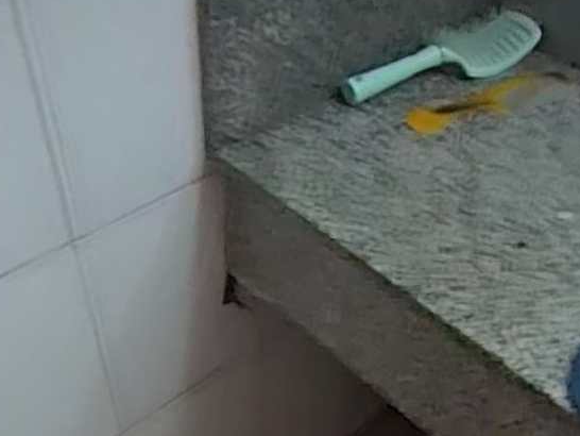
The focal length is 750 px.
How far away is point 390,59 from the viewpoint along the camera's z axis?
79.8 cm

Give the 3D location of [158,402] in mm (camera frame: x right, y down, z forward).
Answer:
(-149, 210, 849)

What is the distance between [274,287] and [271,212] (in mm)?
109

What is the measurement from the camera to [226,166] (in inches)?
26.89

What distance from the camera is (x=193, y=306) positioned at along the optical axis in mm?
842

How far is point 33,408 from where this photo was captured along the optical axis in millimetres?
713

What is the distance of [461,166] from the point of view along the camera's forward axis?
68.6 cm

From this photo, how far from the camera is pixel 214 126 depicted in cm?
67.3

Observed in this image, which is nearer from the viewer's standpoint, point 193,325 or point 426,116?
point 426,116

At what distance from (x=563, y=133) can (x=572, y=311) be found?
250 mm

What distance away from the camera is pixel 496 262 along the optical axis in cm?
59.2

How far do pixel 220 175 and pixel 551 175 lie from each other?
304 millimetres

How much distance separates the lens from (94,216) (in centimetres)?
64.0

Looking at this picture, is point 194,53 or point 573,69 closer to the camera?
point 194,53

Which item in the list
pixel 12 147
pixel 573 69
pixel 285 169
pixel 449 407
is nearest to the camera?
pixel 12 147

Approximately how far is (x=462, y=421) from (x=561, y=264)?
0.15 m

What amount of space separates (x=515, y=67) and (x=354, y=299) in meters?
0.36

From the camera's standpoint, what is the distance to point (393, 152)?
698mm

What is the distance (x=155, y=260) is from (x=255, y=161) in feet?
0.47

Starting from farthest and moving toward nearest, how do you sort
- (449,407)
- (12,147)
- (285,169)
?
1. (285,169)
2. (449,407)
3. (12,147)

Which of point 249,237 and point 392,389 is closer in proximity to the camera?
point 392,389

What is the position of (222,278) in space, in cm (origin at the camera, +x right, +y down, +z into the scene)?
(-7.2, 6.5, 80.7)

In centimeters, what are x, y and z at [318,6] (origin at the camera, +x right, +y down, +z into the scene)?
(2.6, -18.8, 68.7)
